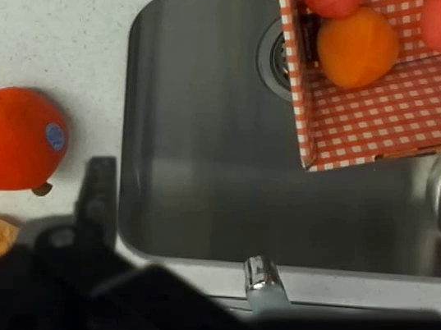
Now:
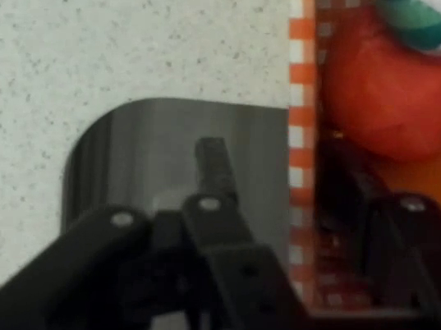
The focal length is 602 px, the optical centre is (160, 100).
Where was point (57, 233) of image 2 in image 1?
[125, 67]
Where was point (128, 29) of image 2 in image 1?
out of view
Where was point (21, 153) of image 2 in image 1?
[106, 23]
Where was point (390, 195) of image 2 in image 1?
on the gripper
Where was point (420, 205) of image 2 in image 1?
on the gripper
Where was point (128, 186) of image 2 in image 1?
[165, 40]
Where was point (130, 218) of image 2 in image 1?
on the gripper
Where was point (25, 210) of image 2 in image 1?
[108, 55]
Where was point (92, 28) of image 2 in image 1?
out of view
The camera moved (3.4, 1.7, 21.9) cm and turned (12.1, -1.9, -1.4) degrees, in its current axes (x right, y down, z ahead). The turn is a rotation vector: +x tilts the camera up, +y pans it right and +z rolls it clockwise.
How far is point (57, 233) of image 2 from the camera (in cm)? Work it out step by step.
Same point in image 1: (125, 67)
Lens distortion: small
With the camera's turn undone = (125, 67) rotated by (-12.1, 1.9, 1.4) degrees = (144, 194)
Shift in x = 144 - 57 = 87 px
Pixels from centre = 144 - 160 = -16 px
Depth = (focal length * move right - pixels from centre * move ahead) / shift = (602 * 3.4 - (-16) * 21.9) / 87 = (2046.8 - (-350.4)) / 87 = 2397.2 / 87 = 27.6 cm
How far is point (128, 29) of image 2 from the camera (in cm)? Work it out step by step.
Same point in image 1: out of view, so can't triangulate
Estimated depth ~ 24.8 cm
